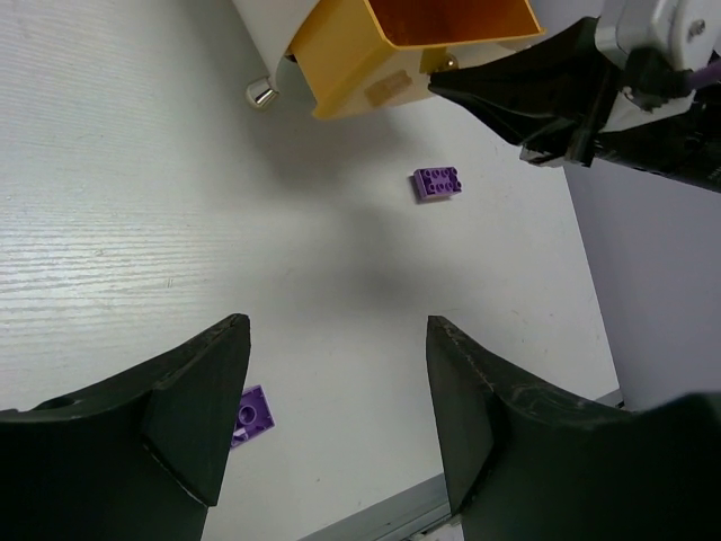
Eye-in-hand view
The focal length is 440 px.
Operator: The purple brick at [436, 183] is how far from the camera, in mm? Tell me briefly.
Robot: 495 millimetres from the camera.
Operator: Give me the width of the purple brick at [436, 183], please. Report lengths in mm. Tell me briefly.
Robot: About 34 millimetres.
